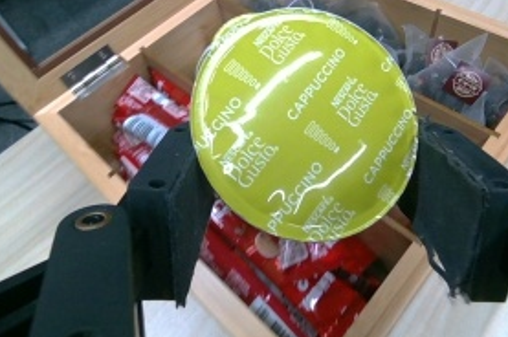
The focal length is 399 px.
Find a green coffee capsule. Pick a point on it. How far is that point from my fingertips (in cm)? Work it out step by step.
Where the fingertips would meet: pixel (313, 153), depth ≈ 11.2 cm
Green coffee capsule: pixel (305, 125), depth ≈ 8.3 cm
Forward = object depth - fingertip depth = 8.3 - 11.2 = -2.9 cm
Right of the fingertips ≈ -0.4 cm
Down from the fingertips ≈ -0.7 cm
Total distance = √(forward² + right² + down²) = √((-2.9)² + (-0.4)² + (-0.7)²) = 3.0 cm
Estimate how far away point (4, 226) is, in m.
0.286
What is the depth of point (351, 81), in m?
0.086
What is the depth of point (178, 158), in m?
0.082
